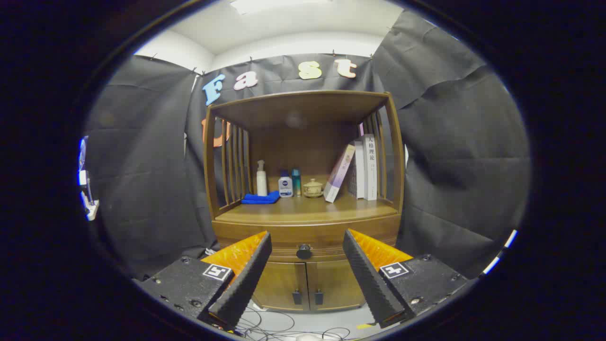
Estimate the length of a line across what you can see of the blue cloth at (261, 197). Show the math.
Actual span ≈ 15.1 cm
Opposite edges: (241, 200), (279, 196)
Span in pixels = sqrt((279 - 241)^2 + (200 - 196)^2) = 38 px
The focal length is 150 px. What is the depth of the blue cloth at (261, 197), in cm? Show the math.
Depth = focal length * actual span / span in pixels = 150 * 15.1 / 38 = 59.6 cm
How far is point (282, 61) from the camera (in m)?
1.128
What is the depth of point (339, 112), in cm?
51.5
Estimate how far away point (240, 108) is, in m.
0.402
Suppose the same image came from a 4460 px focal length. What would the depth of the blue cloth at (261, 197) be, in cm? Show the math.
Depth = focal length * actual span / span in pixels = 4460 * 15.1 / 38 = 1772.3 cm
